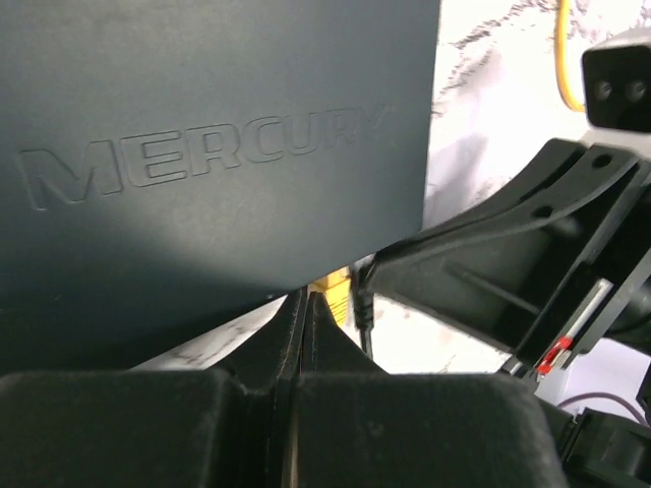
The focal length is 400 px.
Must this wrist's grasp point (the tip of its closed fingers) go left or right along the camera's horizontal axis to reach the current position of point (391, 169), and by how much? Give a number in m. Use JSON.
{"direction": "right", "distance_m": 0.030}

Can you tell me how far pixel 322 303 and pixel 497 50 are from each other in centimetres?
19.2

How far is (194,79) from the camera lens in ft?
0.29

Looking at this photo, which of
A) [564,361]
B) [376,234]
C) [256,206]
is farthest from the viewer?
[564,361]

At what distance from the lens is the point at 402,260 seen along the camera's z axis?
16.8 centimetres

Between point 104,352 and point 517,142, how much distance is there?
0.28 m

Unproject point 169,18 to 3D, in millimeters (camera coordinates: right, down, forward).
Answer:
(-33, -48, 81)

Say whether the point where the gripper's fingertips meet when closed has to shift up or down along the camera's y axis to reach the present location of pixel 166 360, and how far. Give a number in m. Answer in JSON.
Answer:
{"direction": "down", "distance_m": 0.019}

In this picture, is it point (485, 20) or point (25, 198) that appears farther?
point (485, 20)

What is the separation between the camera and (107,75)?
7.7cm

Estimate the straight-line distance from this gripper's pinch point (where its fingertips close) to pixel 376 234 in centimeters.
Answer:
3.5

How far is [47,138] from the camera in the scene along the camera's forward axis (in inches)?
2.87

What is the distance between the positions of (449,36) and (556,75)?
15.6 centimetres

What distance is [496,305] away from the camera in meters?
0.18

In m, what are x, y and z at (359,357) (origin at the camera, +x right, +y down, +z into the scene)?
(0.007, 0.023, 0.083)

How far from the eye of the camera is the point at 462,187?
0.24 metres

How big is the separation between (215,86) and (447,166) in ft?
0.53

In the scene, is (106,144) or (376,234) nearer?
(106,144)

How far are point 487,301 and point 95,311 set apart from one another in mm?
158

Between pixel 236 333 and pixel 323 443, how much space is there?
5.05 inches

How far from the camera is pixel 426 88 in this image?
147mm

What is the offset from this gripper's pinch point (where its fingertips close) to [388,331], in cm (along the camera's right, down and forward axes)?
(4.1, 3.0, 8.3)

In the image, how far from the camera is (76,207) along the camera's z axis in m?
0.08

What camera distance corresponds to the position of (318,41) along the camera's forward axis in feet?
0.35

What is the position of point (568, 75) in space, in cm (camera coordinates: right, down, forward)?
(18.7, -13.5, 30.7)

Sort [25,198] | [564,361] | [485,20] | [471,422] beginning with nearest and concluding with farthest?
[471,422] → [25,198] → [564,361] → [485,20]
